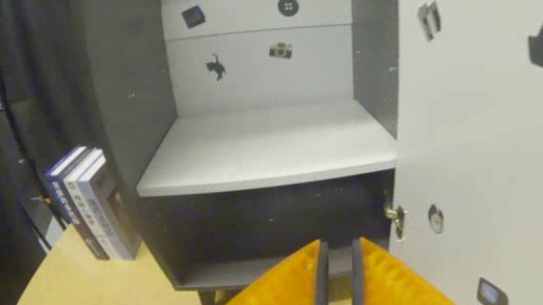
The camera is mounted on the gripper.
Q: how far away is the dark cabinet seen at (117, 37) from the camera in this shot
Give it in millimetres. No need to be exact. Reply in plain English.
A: Maybe 375 mm.
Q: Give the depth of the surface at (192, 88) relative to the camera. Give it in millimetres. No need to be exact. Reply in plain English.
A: Its depth is about 633 mm.
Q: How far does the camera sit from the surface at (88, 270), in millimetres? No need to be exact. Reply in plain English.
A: Roughly 638 mm from the viewpoint.
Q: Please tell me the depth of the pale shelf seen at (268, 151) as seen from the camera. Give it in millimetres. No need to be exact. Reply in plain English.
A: The camera is 463 mm from the pale shelf seen at (268, 151).
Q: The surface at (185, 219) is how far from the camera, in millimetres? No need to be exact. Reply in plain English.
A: About 543 mm.
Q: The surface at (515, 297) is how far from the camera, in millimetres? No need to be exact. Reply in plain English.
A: Somewhere near 214 mm.
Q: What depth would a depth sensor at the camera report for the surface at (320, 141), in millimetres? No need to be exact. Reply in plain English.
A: The surface at (320, 141) sits about 478 mm away.
